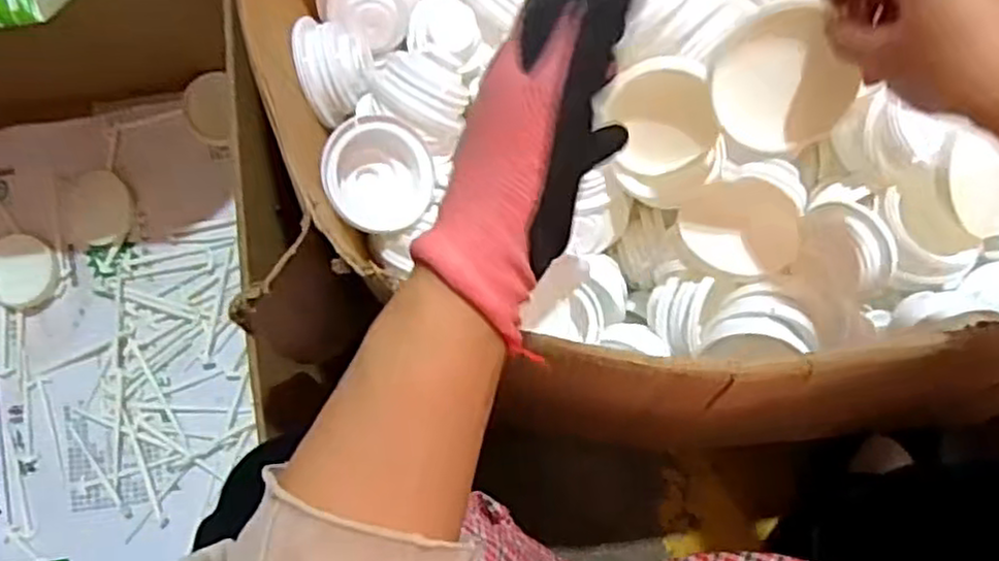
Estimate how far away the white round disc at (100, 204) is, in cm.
81.4
